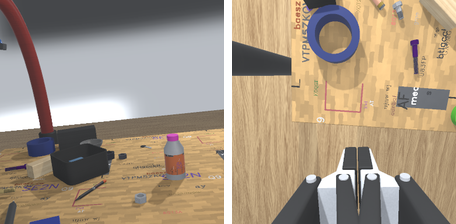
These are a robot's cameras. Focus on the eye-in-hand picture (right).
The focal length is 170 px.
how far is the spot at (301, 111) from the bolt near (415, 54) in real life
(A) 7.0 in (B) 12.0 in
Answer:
B
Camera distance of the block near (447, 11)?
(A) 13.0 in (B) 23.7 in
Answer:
A
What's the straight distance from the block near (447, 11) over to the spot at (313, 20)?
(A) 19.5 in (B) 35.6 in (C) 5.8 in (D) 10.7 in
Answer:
D
